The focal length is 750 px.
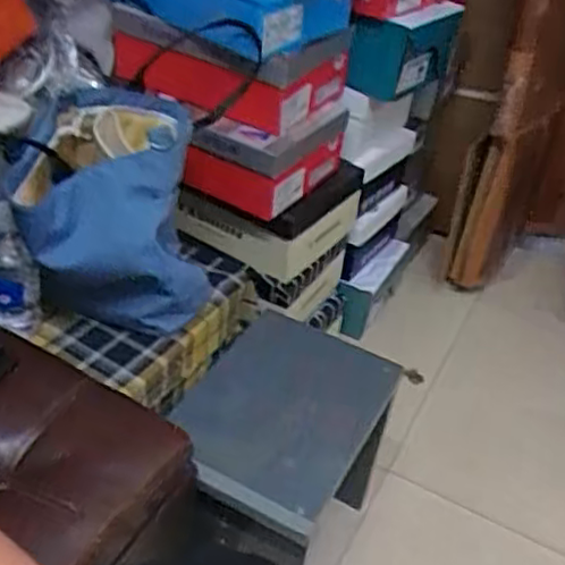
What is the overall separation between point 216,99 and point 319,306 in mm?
407

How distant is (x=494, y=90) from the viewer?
150.7 cm

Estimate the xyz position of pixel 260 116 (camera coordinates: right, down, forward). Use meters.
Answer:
(-0.032, -0.237, 1.056)

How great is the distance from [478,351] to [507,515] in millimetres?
361

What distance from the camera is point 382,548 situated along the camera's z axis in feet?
3.526

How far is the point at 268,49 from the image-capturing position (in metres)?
1.004

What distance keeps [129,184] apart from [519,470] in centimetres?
81.6

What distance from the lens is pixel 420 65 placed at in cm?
114.6

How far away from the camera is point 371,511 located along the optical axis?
1.142 metres

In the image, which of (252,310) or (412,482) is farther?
(412,482)

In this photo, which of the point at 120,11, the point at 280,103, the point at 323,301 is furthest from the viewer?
the point at 323,301

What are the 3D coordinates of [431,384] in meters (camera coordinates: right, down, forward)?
(0.273, 0.185, 1.375)

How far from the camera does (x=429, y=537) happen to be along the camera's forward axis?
1.113 metres

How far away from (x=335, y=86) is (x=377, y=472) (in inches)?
24.02

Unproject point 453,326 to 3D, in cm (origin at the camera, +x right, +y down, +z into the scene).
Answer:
(33.5, 8.5, 147.4)

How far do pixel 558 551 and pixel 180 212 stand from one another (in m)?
0.781

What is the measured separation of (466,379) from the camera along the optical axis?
1396 millimetres

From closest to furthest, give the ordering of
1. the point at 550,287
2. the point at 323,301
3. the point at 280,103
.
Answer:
the point at 280,103 < the point at 323,301 < the point at 550,287

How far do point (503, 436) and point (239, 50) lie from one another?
2.593 ft

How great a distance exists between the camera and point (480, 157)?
1356 mm

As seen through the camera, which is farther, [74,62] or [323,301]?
[323,301]

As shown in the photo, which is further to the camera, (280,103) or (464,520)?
(464,520)

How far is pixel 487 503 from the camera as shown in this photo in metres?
1.184
